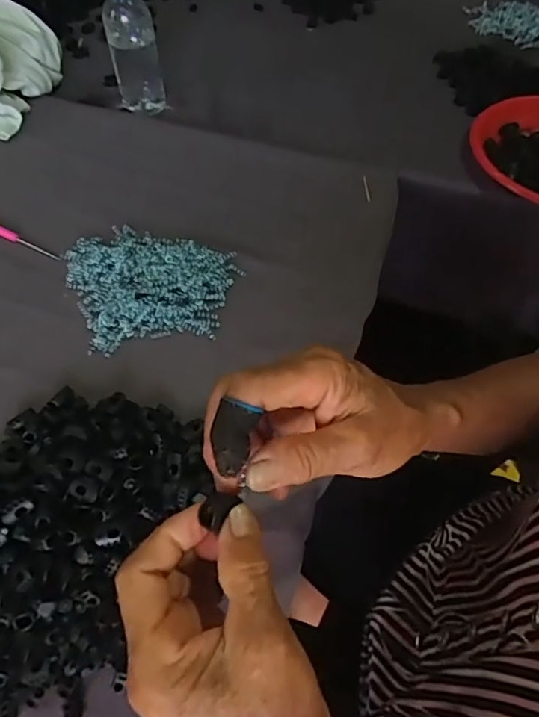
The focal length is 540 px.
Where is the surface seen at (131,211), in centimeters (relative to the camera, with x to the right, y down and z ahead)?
(-15.4, -16.7, 59.2)

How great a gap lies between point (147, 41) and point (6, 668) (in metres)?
0.672

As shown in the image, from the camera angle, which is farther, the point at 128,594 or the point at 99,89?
the point at 99,89

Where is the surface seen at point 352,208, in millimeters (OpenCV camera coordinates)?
(95, -175, 596)

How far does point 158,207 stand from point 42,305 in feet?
0.554

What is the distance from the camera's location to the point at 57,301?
52.4 cm

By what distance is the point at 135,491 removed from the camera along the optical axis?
40.3 cm

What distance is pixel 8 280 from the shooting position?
1.768 feet

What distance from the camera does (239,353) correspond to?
0.497 m

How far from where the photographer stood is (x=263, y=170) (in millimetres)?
629

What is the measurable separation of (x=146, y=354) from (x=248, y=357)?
92 millimetres

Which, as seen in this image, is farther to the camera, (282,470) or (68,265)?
(68,265)

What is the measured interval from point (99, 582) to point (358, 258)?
1.233 feet

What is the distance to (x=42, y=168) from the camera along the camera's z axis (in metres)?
0.625

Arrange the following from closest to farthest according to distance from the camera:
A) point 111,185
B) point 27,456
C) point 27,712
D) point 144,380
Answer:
point 27,712 < point 27,456 < point 144,380 < point 111,185

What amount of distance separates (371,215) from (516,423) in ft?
1.050

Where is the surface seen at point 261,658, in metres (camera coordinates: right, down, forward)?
(-0.003, 0.110, 0.214)

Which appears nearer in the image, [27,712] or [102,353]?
[27,712]

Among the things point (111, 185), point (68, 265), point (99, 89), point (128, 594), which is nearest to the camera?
point (128, 594)

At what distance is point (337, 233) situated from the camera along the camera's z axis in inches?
22.64

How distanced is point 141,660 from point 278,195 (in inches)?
19.47

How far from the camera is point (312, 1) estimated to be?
922 millimetres

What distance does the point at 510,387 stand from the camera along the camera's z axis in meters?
0.343
